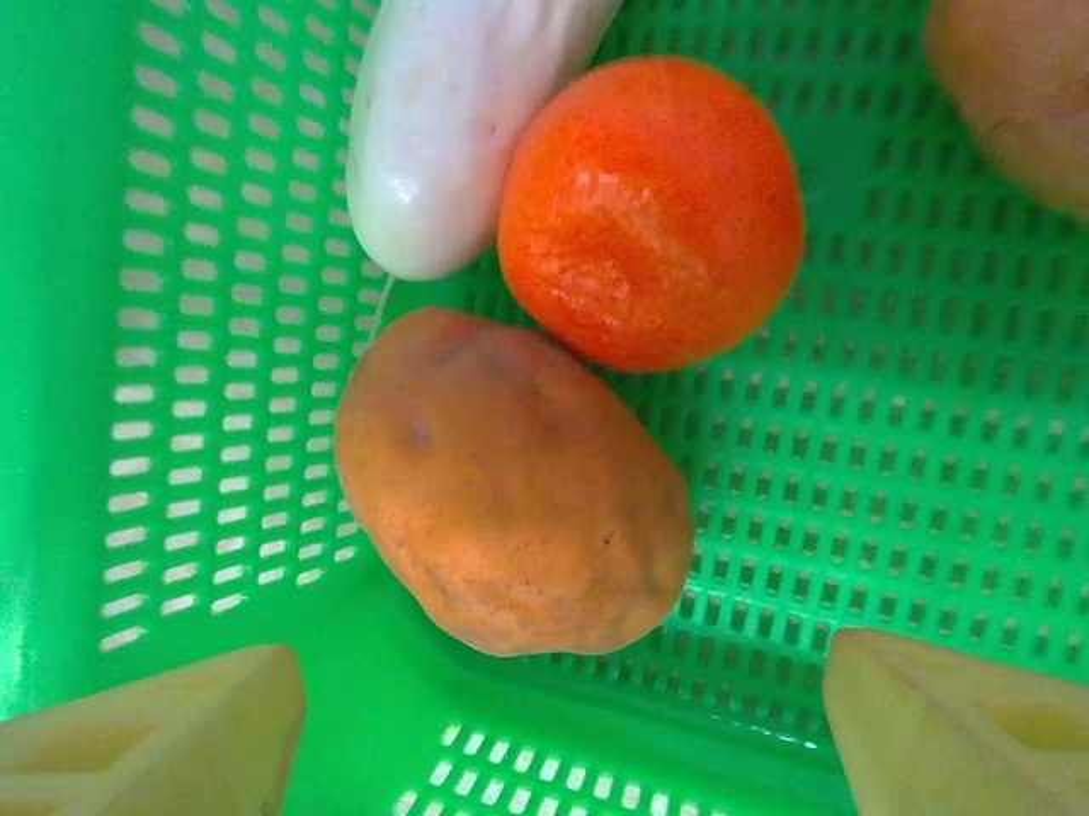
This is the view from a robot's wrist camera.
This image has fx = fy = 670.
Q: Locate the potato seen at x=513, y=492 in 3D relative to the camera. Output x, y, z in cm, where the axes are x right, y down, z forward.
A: (-0.7, 1.6, 12.6)
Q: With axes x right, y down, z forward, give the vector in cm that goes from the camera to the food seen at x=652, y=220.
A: (1.8, -3.3, 11.7)
